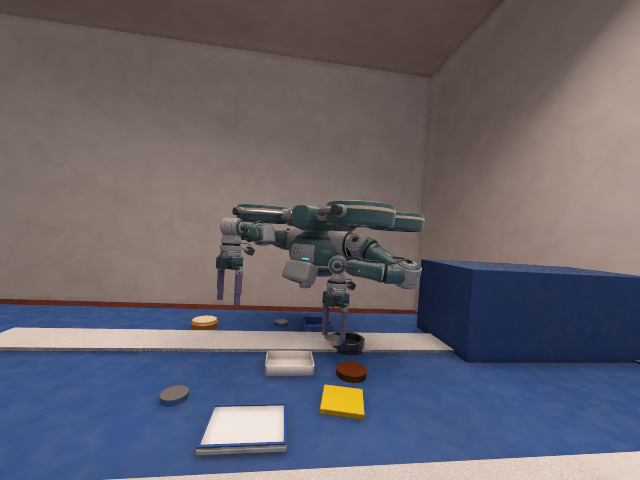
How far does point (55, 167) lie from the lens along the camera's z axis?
4.056 m

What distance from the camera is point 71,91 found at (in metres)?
4.056

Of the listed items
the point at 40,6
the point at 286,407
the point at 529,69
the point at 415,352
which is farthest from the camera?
the point at 40,6

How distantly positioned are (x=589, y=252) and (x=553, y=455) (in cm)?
235.9

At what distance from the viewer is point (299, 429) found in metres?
0.551

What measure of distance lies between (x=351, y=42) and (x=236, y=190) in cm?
288.4

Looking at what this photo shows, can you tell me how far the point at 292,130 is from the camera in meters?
4.501

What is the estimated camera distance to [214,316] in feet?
4.004

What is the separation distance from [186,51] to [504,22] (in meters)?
4.465

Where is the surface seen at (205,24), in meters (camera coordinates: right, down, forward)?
(-1.660, -3.125, 3.869)

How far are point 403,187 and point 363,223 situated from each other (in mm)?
4291

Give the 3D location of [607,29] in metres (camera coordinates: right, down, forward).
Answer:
(2.264, -1.657, 2.101)

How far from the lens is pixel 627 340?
3.247 ft

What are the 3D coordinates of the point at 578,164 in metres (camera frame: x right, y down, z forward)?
(2.182, -0.637, 2.252)

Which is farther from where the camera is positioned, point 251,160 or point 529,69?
point 251,160

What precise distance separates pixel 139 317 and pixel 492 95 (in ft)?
13.648

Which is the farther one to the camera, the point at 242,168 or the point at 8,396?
the point at 242,168

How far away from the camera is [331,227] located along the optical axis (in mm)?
1136

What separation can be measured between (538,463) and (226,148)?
473.8cm

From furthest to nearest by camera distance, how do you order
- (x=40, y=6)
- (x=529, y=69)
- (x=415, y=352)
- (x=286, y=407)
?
(x=40, y=6), (x=529, y=69), (x=415, y=352), (x=286, y=407)

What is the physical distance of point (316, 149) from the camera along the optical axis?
4562 millimetres

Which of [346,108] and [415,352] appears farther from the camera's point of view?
[346,108]

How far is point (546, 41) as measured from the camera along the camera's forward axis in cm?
260.8
